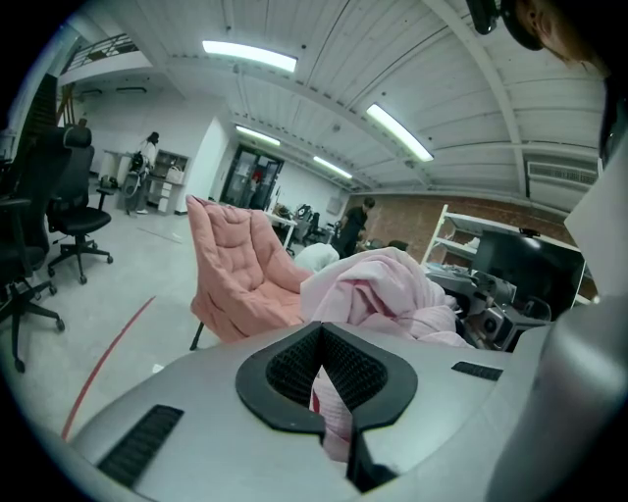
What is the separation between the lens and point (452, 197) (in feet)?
7.663

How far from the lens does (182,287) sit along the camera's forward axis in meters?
1.050

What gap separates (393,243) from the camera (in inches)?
81.71

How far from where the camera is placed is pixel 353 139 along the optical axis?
280.7 centimetres

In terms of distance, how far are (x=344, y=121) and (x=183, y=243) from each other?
3195 millimetres

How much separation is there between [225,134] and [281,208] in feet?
10.799

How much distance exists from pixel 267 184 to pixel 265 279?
470.7 centimetres

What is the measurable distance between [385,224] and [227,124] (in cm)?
520.4

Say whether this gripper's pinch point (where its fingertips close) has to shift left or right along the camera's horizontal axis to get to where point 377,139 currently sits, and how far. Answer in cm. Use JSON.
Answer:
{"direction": "right", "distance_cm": 106.9}

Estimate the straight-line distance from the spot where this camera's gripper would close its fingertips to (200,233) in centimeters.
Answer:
61.6

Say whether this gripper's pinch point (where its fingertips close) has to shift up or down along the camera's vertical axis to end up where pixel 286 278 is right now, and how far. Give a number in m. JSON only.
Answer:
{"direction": "down", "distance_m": 0.139}

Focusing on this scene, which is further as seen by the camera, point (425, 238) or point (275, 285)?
point (425, 238)

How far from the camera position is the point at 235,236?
801mm

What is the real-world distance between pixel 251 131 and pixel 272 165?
1569 mm

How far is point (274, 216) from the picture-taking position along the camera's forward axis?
2.369 meters

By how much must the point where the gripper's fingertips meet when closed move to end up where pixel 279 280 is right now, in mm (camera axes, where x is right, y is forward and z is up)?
(-262, 855, -154)

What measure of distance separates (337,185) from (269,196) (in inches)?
97.53

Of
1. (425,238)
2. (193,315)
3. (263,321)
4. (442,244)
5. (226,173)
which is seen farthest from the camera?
(226,173)

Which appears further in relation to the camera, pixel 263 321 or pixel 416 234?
pixel 416 234

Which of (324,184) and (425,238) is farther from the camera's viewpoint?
(324,184)

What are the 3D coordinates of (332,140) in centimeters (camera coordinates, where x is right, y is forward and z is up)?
(36.6, 317.9, 269.9)

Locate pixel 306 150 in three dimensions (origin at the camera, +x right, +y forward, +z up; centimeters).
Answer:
(-30.5, 380.5, 286.2)

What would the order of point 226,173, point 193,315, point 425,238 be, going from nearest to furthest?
point 193,315, point 425,238, point 226,173

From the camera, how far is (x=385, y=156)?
2.921 m

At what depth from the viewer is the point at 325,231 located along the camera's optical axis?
17.767 ft

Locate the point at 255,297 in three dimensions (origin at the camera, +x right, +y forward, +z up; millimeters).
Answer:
(-237, 534, -184)

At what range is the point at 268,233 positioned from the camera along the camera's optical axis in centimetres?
101.9
